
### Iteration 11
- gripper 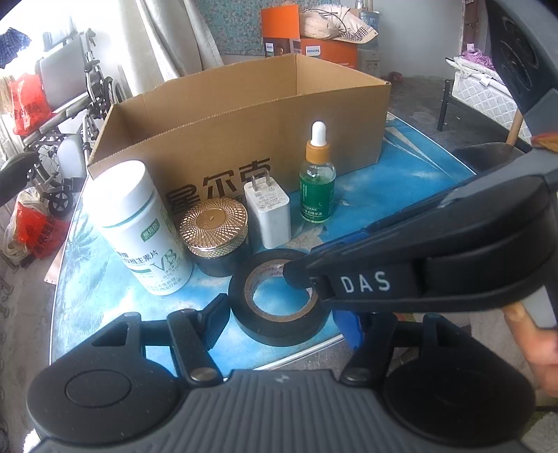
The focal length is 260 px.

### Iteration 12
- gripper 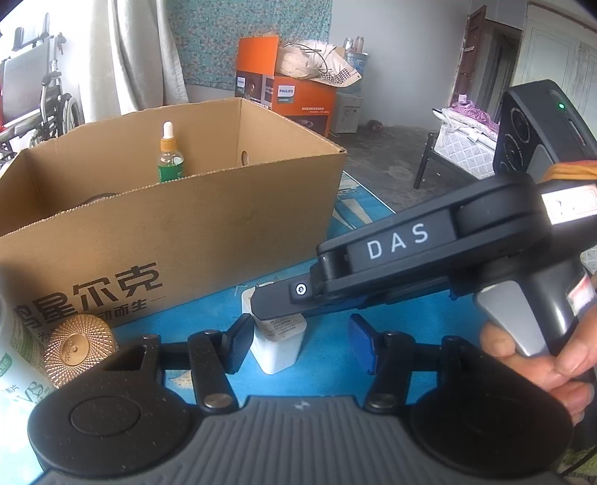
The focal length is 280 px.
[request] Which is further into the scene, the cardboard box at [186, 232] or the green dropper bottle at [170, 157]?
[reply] green dropper bottle
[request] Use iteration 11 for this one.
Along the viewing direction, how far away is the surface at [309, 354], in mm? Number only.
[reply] 179
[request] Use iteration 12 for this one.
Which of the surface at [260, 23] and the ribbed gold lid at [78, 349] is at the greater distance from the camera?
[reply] surface at [260, 23]
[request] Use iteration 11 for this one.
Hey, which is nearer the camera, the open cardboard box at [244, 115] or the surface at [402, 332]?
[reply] surface at [402, 332]
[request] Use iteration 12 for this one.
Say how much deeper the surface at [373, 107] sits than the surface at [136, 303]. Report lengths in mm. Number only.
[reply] 2308
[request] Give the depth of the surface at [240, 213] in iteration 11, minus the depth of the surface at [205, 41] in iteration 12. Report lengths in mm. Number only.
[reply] -1220
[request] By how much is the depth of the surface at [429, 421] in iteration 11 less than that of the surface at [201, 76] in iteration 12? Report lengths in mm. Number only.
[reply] 1555
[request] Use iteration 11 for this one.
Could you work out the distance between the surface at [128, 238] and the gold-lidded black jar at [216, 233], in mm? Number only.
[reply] 67
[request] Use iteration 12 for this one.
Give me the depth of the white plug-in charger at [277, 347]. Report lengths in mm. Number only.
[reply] 158
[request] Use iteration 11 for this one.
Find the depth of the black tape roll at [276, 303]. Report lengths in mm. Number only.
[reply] 207
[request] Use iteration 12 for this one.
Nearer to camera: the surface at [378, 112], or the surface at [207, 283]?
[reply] surface at [207, 283]
